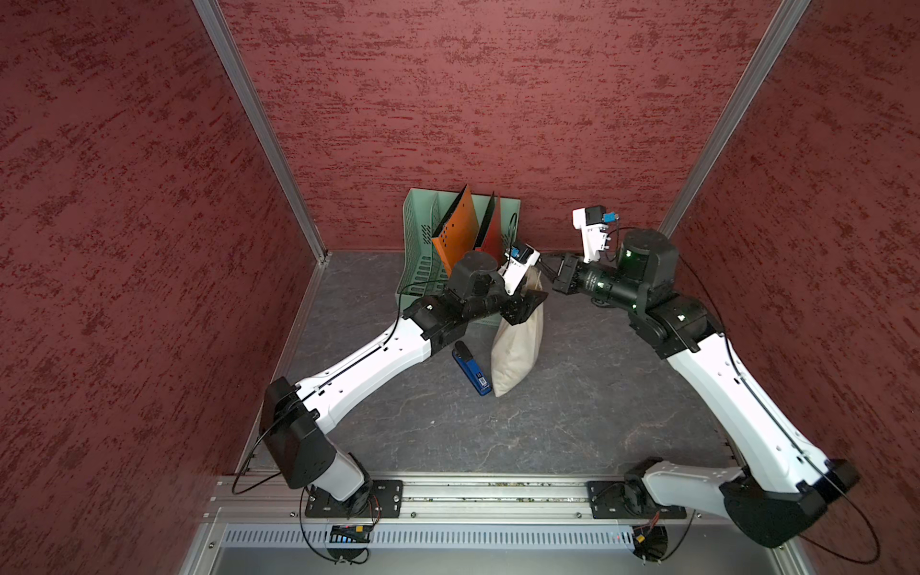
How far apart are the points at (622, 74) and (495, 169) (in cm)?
38.1
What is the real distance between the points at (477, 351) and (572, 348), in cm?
27.4
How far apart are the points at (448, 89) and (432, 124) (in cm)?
9.6
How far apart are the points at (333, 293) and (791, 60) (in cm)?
129.7
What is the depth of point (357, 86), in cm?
83.9
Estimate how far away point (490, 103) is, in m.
0.86
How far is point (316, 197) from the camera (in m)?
1.10
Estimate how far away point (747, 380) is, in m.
0.42
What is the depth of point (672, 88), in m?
0.84
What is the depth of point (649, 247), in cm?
45.9
